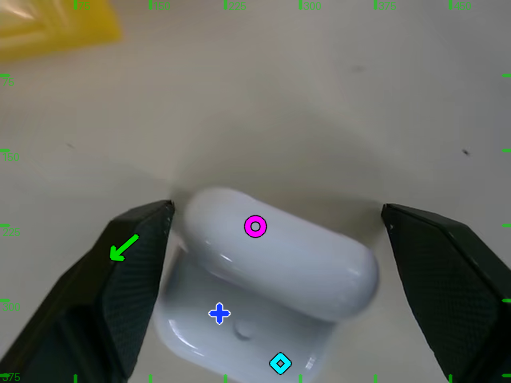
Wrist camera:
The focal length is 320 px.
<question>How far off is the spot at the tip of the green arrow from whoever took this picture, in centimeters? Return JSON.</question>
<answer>{"result_cm": 6.3}</answer>
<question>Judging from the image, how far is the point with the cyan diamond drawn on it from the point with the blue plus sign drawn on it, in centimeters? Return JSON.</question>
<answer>{"result_cm": 2.2}</answer>
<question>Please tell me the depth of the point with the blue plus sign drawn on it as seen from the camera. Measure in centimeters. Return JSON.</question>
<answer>{"result_cm": 8.6}</answer>
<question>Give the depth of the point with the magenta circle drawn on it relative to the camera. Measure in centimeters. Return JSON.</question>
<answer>{"result_cm": 7.9}</answer>
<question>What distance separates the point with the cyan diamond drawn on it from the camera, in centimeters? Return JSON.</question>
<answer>{"result_cm": 8.5}</answer>
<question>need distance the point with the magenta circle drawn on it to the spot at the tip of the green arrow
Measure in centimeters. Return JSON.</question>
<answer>{"result_cm": 3.3}</answer>
